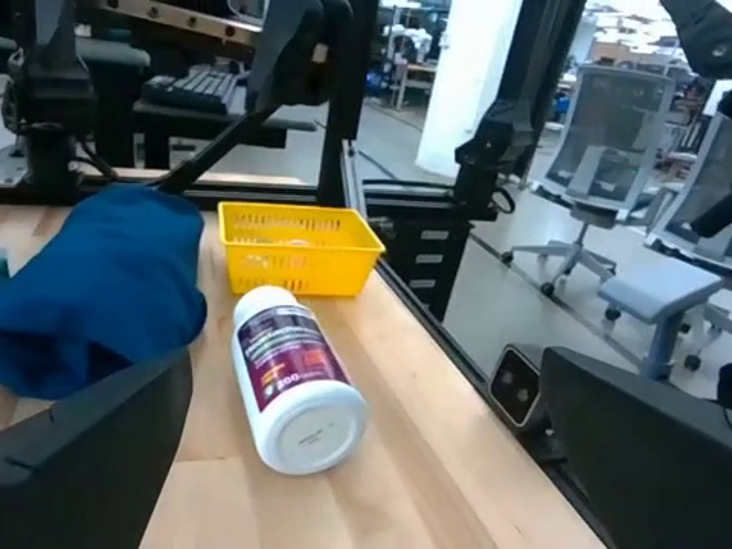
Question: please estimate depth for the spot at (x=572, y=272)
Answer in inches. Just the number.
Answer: 120.0

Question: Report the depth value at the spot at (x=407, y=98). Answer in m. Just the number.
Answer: 5.181

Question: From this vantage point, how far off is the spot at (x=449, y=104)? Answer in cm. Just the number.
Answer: 413.6

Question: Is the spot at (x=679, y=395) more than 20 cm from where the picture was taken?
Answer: no

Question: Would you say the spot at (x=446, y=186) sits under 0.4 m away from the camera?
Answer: no

